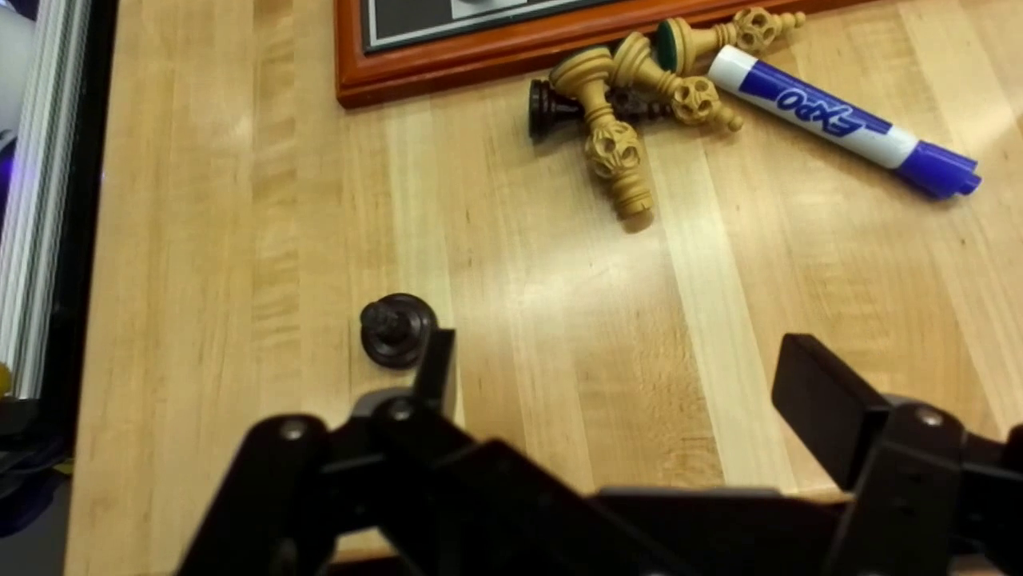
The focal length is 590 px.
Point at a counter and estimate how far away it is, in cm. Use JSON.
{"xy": [200, 279], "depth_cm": 31.2}
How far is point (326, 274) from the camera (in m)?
0.30
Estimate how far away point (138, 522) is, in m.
0.28
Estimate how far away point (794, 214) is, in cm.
26.6
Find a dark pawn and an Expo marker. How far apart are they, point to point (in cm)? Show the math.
Dark pawn: pixel (396, 330), depth ~ 26.2 cm
Expo marker: pixel (823, 113), depth ~ 25.9 cm
Difference across the image ~ 21.2 cm
Depth difference = 26.2 - 25.9 = 0.3 cm
Total distance = sqrt(difference across the image**2 + depth difference**2) = sqrt(21.2**2 + 0.3**2) = 21.2 cm
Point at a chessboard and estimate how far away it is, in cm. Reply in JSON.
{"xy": [448, 65], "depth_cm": 30.3}
